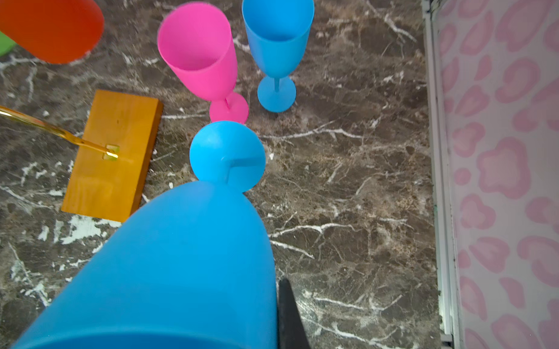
Input: Estimate the camera's range to the point at x=378, y=188. (in inches) Reply in plain English.
Output: 14.6 inches or so.
Input: Which is further into the scene, the point at x=89, y=36 or the point at x=502, y=40? Reply in plain English.
Output: That's the point at x=502, y=40.
Input: please estimate depth for the point at x=445, y=295
(in inches) Reply in plain English.
Output: Its depth is about 13.9 inches.
Input: does the point at x=238, y=11 sit further than 30 inches away from the lens
Yes or no?
Output: no
Input: Which of the two, the point at x=425, y=200 or the point at x=71, y=9, is further from the camera? Reply in plain English.
Output: The point at x=425, y=200 sits farther back.
Input: From the point at x=502, y=40, how far is the point at x=89, y=36, in inches? Reply in plain English.
Output: That's roughly 23.0 inches.
